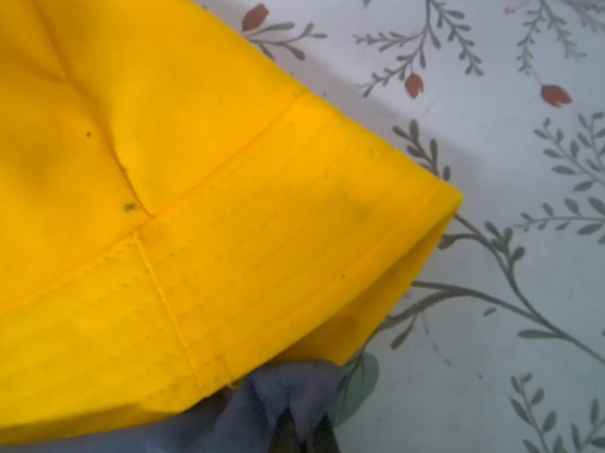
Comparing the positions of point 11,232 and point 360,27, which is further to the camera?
point 360,27

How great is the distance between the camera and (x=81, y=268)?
96mm

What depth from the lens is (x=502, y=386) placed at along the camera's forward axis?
0.316 ft

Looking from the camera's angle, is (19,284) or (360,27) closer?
(19,284)

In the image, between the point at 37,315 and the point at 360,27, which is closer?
the point at 37,315

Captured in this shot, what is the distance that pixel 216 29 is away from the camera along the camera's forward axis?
110 mm

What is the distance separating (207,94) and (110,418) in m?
0.092

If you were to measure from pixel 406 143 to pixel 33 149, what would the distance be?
0.361 ft

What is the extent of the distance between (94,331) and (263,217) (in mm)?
55

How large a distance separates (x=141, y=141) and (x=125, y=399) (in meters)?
0.069

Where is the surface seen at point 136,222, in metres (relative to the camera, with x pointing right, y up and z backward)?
(-0.047, 0.001, -0.099)

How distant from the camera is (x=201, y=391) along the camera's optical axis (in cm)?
9.6

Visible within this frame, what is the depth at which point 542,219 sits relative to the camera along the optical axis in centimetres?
10.5

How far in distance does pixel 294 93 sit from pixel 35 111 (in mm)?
74

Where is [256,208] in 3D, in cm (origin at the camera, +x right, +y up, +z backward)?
(-1.3, 0.5, -10.4)

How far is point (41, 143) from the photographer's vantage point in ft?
0.323

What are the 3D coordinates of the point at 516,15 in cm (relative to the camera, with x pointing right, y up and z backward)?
(7.3, 6.7, -12.0)

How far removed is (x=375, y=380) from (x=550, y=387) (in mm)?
48

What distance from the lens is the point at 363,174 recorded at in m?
0.104

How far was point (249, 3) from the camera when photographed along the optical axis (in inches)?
5.17

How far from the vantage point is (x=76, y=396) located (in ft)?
0.313
